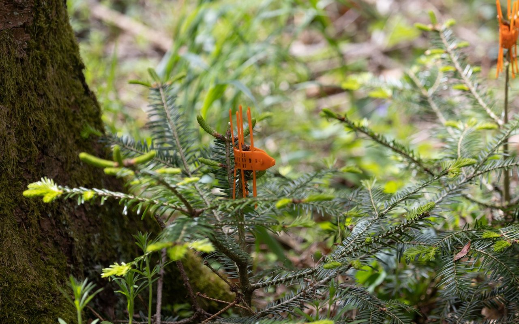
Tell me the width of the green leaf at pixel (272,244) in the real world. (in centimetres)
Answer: 1.3 centimetres
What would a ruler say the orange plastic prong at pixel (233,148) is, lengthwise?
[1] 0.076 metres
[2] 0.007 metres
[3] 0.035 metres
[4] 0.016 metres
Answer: 1
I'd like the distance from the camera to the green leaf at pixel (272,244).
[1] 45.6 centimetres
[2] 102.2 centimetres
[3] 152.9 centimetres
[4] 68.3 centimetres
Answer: 4
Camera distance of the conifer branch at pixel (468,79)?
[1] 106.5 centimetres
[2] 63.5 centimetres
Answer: 2
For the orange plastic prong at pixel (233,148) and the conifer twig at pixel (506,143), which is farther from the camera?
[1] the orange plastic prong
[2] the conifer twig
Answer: 2
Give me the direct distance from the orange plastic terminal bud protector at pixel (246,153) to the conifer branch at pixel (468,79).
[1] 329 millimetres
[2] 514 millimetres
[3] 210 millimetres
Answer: 1
